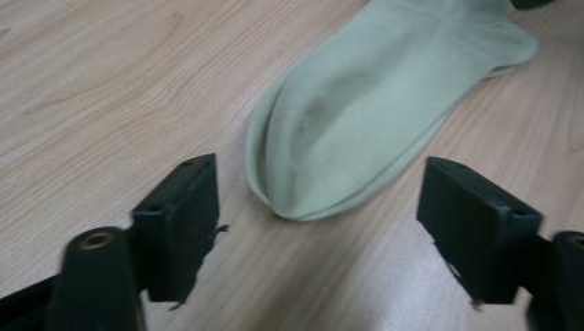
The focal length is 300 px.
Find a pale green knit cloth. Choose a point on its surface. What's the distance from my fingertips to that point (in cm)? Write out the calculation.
Where the fingertips would meet: at (317, 185), depth ~ 11.4 cm
Pale green knit cloth: at (349, 115), depth ~ 14.9 cm
Ahead = object depth - fingertip depth = 14.9 - 11.4 = 3.5 cm
Right of the fingertips ~ 1.9 cm
Down from the fingertips ~ -3.3 cm
Straight-line distance = sqrt(ahead**2 + right**2 + down**2) = sqrt(3.5**2 + 1.9**2 + (-3.3)**2) = 5.2 cm
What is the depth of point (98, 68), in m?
0.164
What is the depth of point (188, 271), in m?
0.075
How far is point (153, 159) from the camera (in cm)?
14.3
